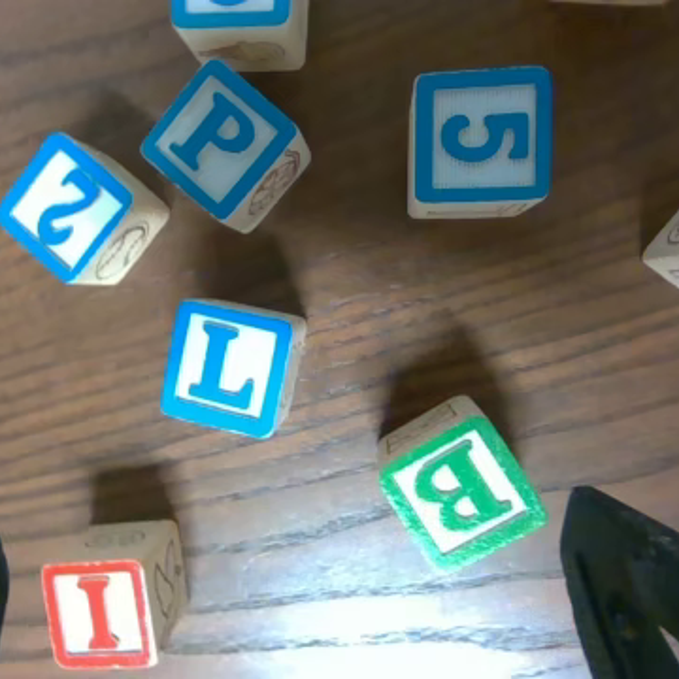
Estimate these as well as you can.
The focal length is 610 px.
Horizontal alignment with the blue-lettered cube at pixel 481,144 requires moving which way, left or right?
right

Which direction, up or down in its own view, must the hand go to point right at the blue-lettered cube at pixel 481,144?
up

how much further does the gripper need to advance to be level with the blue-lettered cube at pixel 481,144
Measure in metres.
0.074

